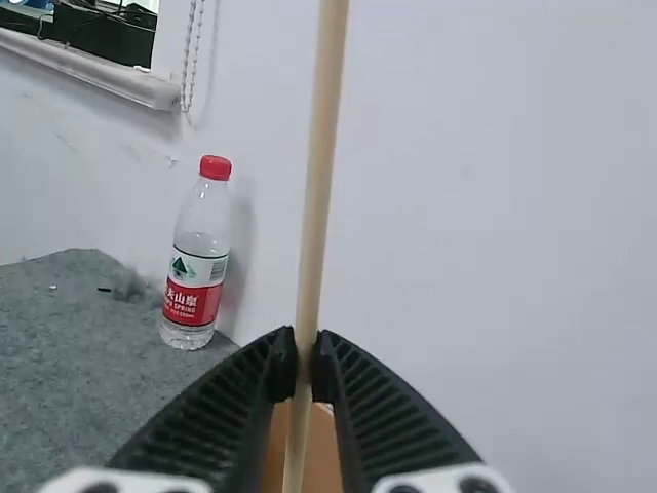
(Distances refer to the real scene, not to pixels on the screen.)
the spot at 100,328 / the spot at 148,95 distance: 29.4 cm
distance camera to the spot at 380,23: 45.8 cm
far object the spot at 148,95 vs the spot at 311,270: the spot at 148,95
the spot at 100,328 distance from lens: 56.0 cm
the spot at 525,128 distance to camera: 40.8 cm
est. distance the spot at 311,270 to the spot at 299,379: 3.1 cm
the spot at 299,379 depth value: 12.7 cm
